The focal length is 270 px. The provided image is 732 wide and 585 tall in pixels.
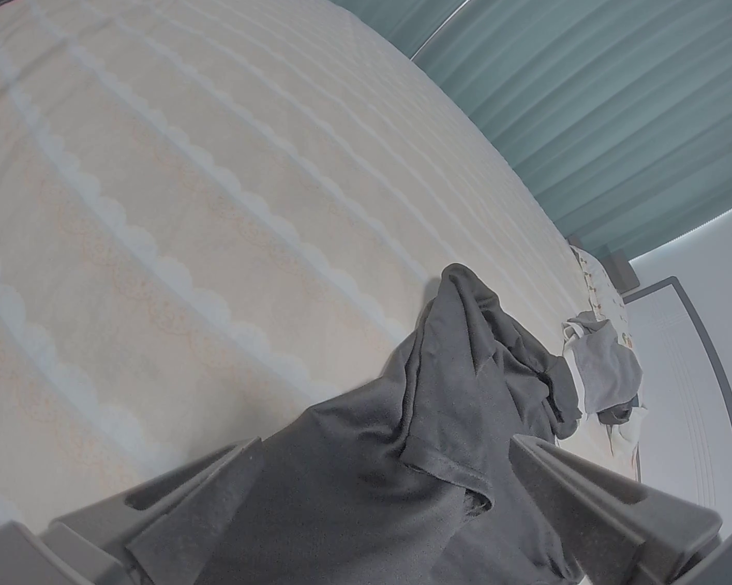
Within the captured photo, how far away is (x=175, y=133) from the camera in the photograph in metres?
0.164

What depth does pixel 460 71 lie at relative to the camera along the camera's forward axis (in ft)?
3.494

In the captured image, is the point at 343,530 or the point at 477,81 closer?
the point at 343,530

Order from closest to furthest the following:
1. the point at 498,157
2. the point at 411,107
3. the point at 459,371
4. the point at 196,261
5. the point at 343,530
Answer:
the point at 343,530, the point at 196,261, the point at 459,371, the point at 411,107, the point at 498,157

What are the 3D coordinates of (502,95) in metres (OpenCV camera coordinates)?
(0.647, -0.982, 1.059)

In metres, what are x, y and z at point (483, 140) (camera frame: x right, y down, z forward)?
(0.424, -0.569, 0.872)

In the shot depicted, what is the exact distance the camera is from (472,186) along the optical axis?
0.483 meters

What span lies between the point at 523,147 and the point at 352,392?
154.2cm

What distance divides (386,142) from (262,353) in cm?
32.2

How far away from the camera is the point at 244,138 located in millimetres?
202

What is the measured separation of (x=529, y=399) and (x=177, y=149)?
15.84 inches

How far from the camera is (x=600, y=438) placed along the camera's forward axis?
431 mm

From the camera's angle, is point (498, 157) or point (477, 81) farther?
point (477, 81)

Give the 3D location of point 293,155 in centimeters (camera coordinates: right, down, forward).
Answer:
(-6.6, -12.3, 22.6)

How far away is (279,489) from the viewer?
0.109 m

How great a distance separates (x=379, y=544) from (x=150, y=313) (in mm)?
178

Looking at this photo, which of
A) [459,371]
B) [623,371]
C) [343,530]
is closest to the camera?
[343,530]

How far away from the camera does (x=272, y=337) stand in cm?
15.1

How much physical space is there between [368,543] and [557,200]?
5.622ft

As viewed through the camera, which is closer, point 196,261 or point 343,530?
point 343,530

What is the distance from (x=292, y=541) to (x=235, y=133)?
0.284 meters

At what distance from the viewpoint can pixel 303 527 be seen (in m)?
0.105

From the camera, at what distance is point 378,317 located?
204 millimetres
